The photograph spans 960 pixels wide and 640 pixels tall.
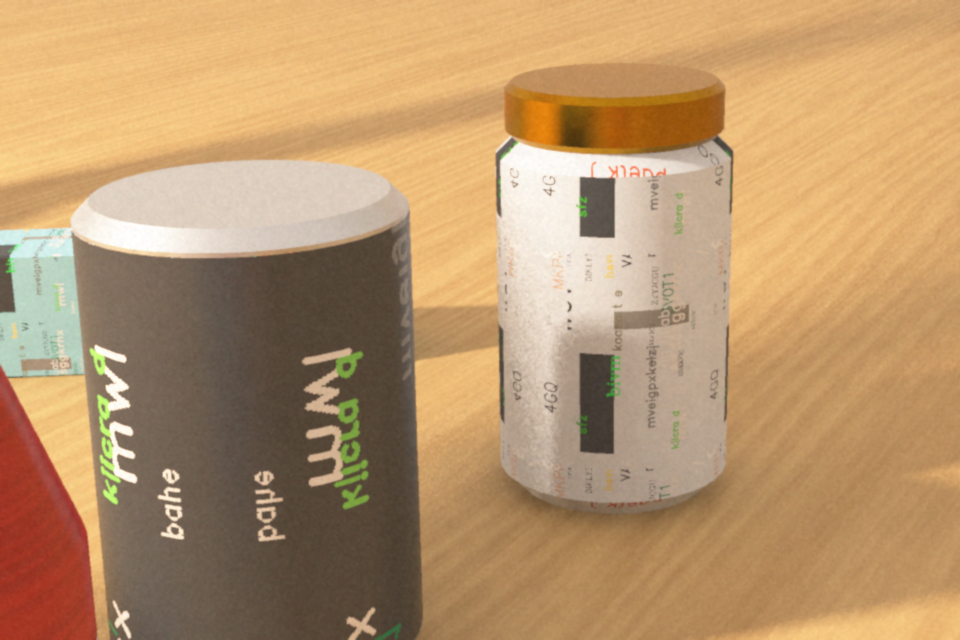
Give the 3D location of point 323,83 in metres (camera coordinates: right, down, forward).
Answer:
(-0.109, -0.164, 1.173)

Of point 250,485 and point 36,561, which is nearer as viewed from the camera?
point 36,561

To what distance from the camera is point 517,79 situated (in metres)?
0.464

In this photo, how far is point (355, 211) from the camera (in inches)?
13.91

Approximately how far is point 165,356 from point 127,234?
2.6 cm

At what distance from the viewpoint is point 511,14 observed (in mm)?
1508

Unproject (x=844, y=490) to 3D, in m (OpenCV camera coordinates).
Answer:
(0.104, 0.049, 0.484)

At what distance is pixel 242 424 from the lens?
0.349m

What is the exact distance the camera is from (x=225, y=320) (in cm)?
34.2

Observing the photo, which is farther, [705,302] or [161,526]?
[705,302]

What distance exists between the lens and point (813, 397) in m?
0.557

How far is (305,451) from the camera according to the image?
0.354 meters

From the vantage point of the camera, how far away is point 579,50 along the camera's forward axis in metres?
1.296

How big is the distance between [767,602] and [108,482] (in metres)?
0.164

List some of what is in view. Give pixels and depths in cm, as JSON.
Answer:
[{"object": "can", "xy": [252, 402], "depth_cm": 34.8}]

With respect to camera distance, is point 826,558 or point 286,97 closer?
point 826,558

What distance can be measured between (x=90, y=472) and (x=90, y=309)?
161mm

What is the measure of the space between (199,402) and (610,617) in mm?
124
